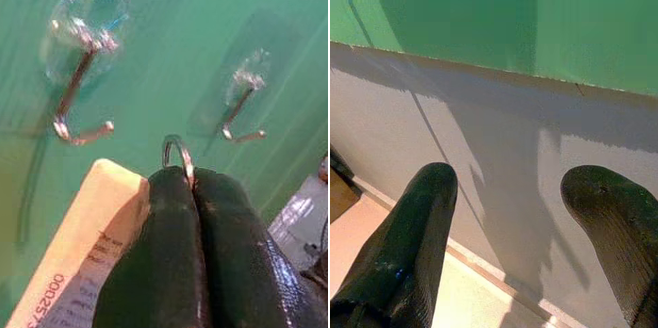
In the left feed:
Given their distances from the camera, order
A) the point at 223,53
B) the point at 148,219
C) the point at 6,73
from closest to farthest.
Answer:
the point at 148,219
the point at 6,73
the point at 223,53

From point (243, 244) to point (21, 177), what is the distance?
0.11 meters

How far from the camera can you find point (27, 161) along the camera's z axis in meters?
0.16

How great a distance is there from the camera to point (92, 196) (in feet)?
0.35

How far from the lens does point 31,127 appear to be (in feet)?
0.49

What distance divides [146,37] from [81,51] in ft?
0.10

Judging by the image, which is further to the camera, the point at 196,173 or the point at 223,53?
the point at 223,53

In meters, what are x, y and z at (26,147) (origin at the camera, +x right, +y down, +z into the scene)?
(-0.050, -0.006, 0.155)

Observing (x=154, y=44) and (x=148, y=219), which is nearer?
(x=148, y=219)

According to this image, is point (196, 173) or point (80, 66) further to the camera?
point (80, 66)

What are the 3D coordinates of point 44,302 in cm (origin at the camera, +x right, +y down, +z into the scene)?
(-2.8, 3.2, 10.1)

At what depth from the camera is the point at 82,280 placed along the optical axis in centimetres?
9.9

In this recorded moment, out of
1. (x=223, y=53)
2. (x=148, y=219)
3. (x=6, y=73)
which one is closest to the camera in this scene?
(x=148, y=219)

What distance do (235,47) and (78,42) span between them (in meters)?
0.10

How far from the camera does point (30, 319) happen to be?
10.1 cm

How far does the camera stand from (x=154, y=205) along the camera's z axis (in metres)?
0.08

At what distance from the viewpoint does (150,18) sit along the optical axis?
0.525 ft

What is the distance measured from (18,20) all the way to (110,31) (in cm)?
3.5

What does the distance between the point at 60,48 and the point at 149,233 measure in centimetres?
9.1

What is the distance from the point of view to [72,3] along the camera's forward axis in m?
0.13

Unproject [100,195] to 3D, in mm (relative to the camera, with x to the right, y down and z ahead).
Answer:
(-15, 8, 105)

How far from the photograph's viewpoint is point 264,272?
0.217 feet

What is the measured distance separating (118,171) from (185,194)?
2.8cm
